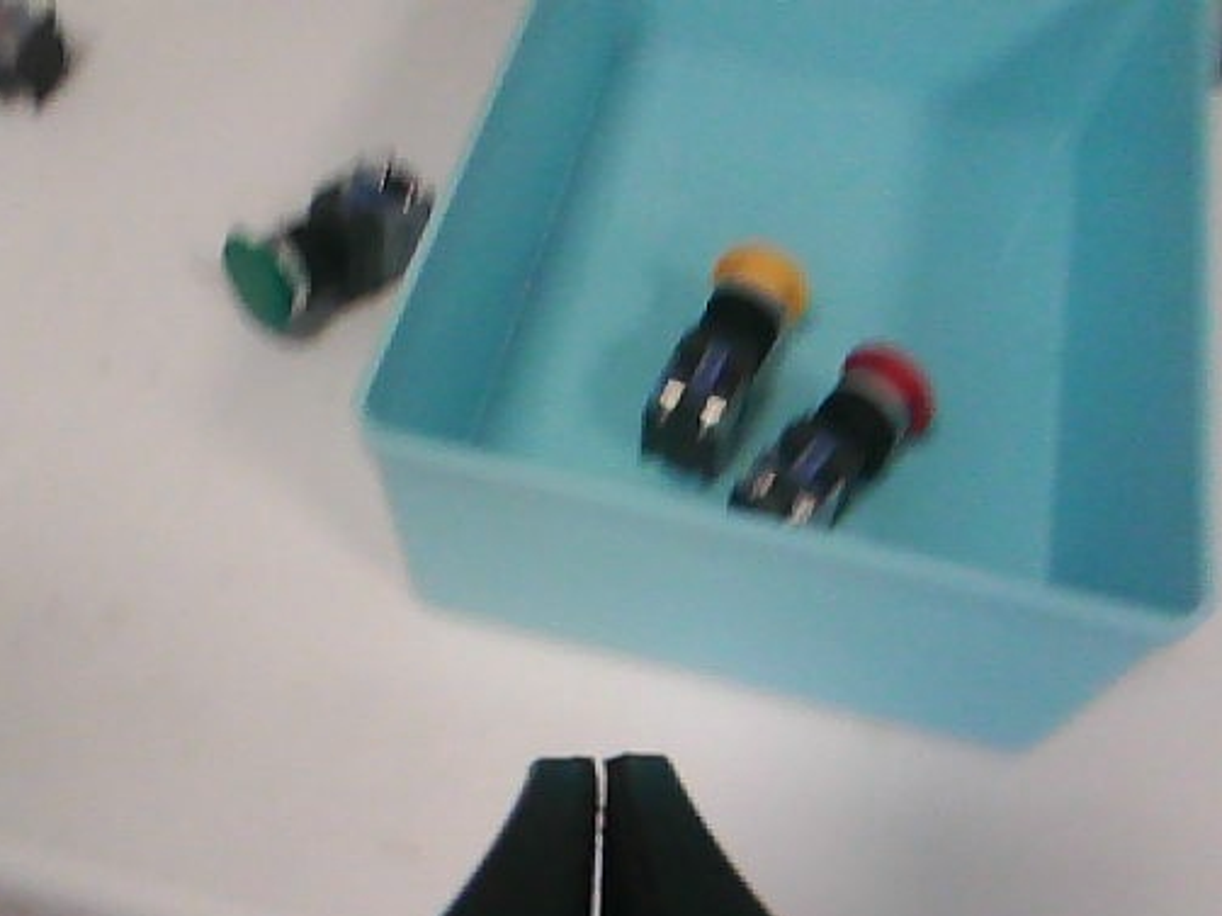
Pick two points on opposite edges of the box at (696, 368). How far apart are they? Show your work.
True size ≈ 24.3 cm
Opposite edges: (378, 366), (1204, 373)
Size in the image = sqrt((1204 - 378)^2 + (373 - 366)^2) = 826 px
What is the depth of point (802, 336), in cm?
48.9
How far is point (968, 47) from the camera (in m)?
0.524
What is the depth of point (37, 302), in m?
0.476
